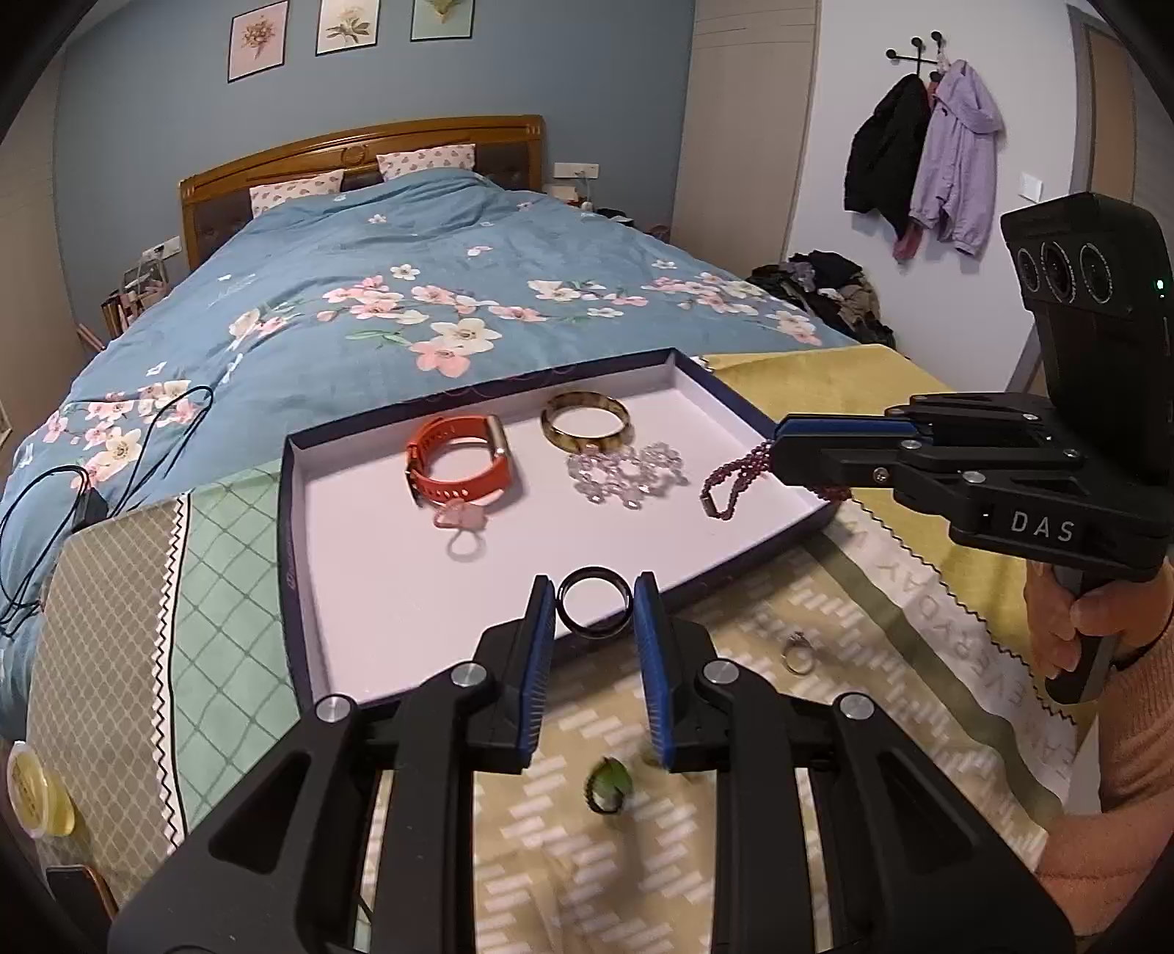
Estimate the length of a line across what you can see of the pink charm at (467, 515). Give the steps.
Physical span ≈ 2.7 cm
Endpoints: (437, 512), (486, 518)
Span in pixels = √((486 - 437)² + (518 - 512)²) = 49 px
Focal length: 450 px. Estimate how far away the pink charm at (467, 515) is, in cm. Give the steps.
Depth = focal length · physical span / span in pixels = 450 · 2.7 / 49 = 24.8 cm
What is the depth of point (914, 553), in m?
0.24
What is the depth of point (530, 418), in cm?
31.5
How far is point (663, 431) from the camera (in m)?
0.32
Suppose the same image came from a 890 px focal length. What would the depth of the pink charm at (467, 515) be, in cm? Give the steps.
Depth = focal length · physical span / span in pixels = 890 · 2.7 / 49 = 49.0 cm
